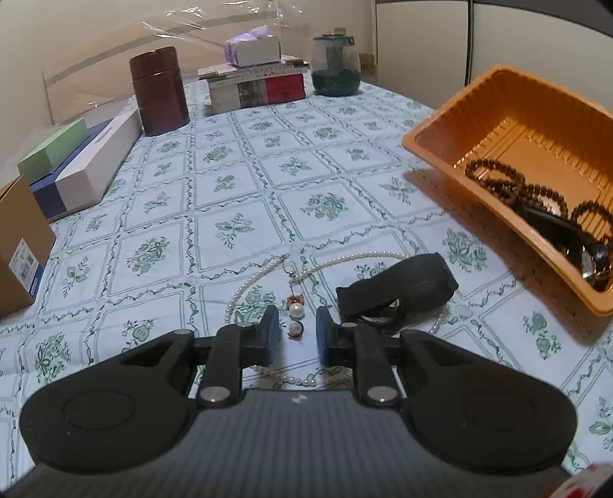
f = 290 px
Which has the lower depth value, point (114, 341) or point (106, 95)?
point (114, 341)

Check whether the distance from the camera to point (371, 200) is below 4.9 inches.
no

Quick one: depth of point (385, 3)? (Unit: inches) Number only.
52.3

